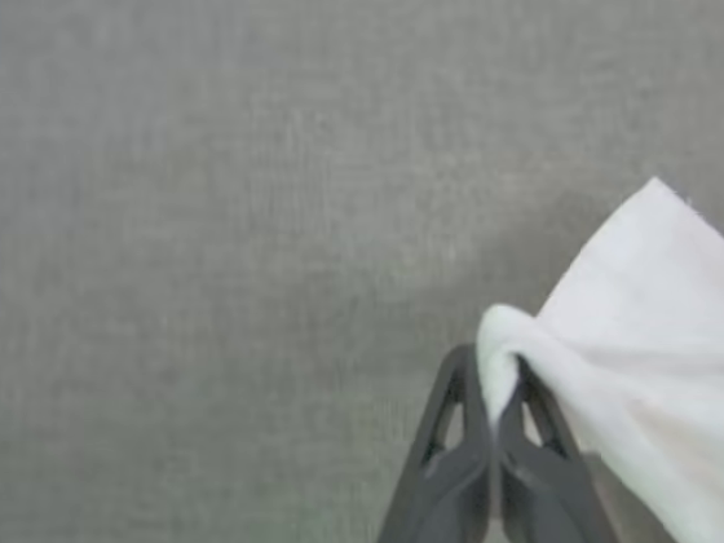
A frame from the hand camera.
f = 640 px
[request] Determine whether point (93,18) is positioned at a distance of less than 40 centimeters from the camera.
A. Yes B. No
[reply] A. Yes
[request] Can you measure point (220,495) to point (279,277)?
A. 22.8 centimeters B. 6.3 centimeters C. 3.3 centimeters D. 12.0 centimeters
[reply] B. 6.3 centimeters
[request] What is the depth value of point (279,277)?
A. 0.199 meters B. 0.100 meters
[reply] A. 0.199 meters
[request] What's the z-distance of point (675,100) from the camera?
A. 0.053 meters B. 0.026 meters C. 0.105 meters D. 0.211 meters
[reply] D. 0.211 meters
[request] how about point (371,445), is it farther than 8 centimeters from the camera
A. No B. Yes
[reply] B. Yes
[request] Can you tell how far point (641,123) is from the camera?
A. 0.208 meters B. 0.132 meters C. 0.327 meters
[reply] A. 0.208 meters
